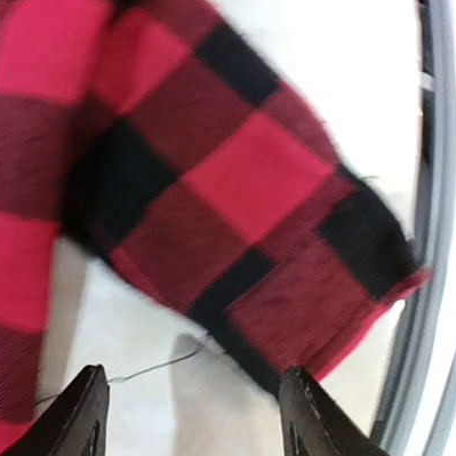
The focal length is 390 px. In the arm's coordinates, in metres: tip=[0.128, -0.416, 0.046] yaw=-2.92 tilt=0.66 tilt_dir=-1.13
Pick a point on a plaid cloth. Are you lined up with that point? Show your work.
Plaid cloth: pixel (37, 85)
Going straight down, the gripper lands at: (212, 353)
Error right in the image ≈ -0.058 m
Error up in the image ≈ 0.093 m
Image right, in the arm's axes = (cos(yaw), sin(yaw)) = (cos(-2.92), sin(-2.92)) = (-0.976, -0.220)
Image up, in the arm's axes = (-sin(yaw), cos(yaw)) = (0.220, -0.976)
Move = error right × image right + error up × image up = -0.058 × (-0.976, -0.220) + 0.093 × (0.220, -0.976) = (0.077, -0.078) m
Goal = tip + move = (0.128, -0.416) + (0.077, -0.078) = (0.205, -0.494) m
Length of the move = √(0.077² + (-0.078)²) = 0.110 m
Lined up (within 0.02 m)? 0.110 ≥ 0.02, so no
